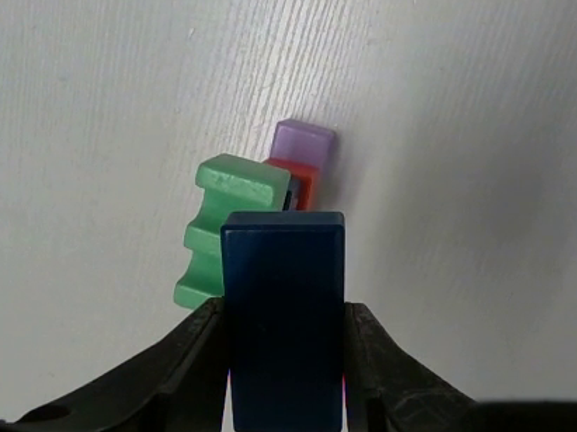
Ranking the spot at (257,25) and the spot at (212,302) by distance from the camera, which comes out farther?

the spot at (257,25)

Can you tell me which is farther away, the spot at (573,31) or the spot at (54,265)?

the spot at (54,265)

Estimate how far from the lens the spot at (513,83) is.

30.3 centimeters

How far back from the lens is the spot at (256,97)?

33.0 centimeters

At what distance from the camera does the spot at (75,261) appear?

37.6 centimeters

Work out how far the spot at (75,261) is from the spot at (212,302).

26.8 centimeters

